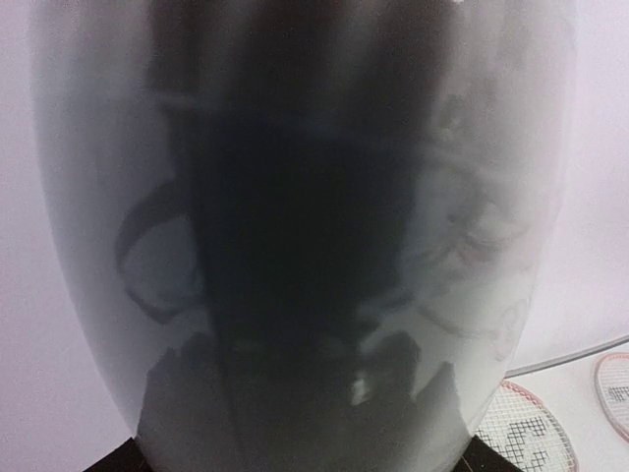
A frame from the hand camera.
the spot at (56, 288) depth value: 28.4 centimetres.
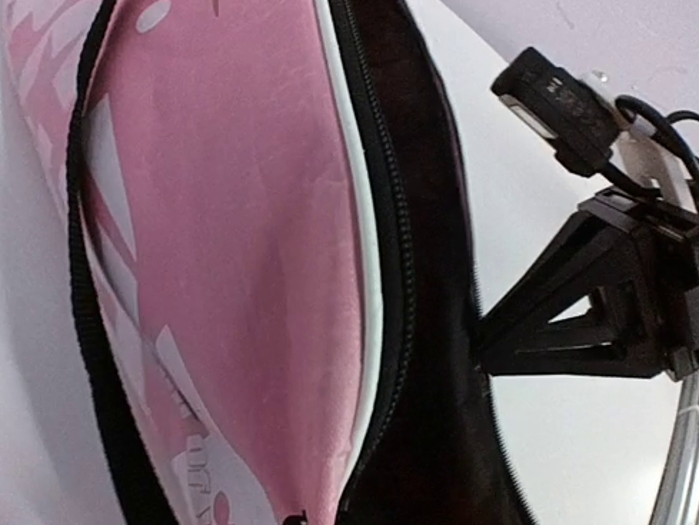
the spot at (516, 120) depth value: 56.3 centimetres.
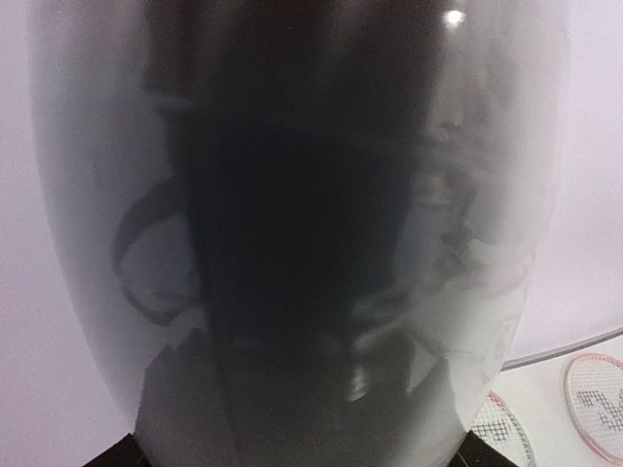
the spot at (556, 228) depth value: 37.3 centimetres.
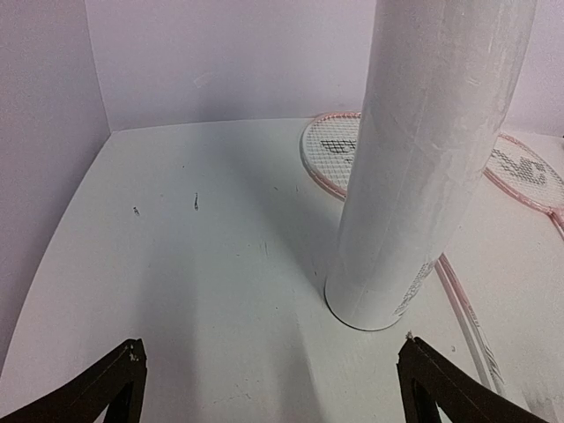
the spot at (43, 296) depth value: 19.6 centimetres.
